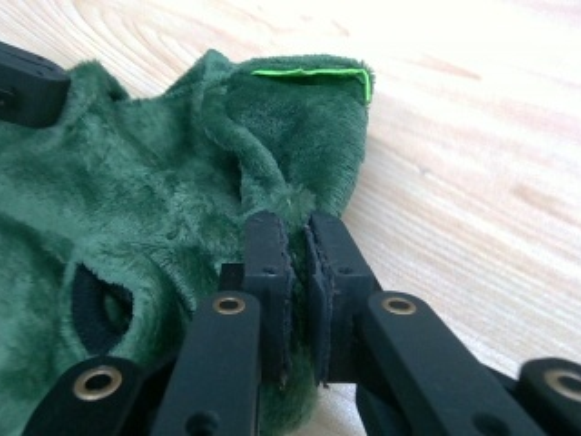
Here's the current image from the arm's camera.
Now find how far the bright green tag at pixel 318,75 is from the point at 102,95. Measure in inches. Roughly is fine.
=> 4
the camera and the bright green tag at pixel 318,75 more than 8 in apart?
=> no
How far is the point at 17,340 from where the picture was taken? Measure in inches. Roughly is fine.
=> 4
